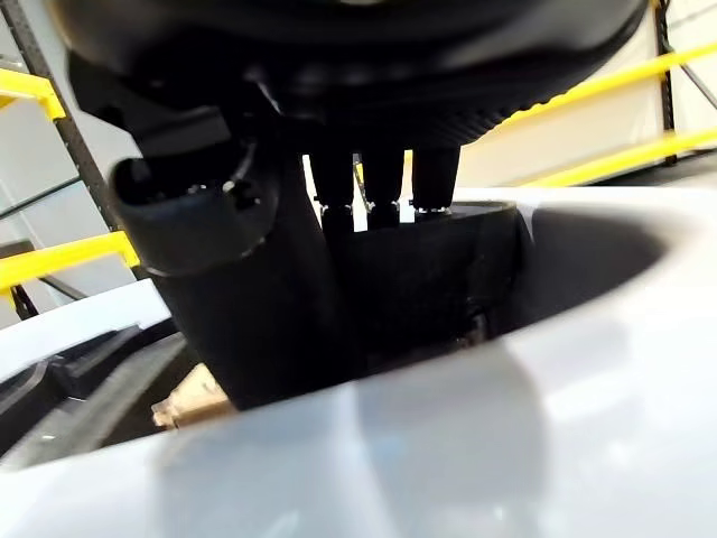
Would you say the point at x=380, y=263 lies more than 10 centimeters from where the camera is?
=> no
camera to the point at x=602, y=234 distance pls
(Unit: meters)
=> 0.08 meters
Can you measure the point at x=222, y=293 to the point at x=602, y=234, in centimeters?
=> 8 centimeters
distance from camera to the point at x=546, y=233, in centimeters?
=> 8 centimeters
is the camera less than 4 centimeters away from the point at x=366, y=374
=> no
